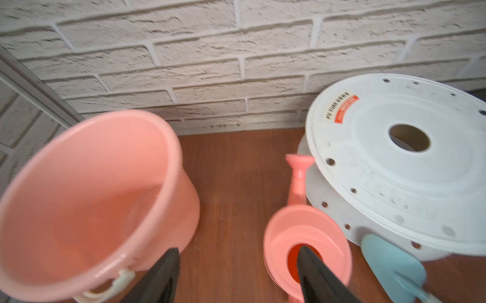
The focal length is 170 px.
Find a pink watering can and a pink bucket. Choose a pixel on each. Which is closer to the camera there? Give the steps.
Pink watering can: at (299, 225), depth: about 20.6 cm
Pink bucket: at (100, 203), depth: about 29.4 cm
Comparison: 20.6 < 29.4
Closer: pink watering can
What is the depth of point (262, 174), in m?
0.374
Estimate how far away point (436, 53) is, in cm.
31.4
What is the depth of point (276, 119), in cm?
45.1
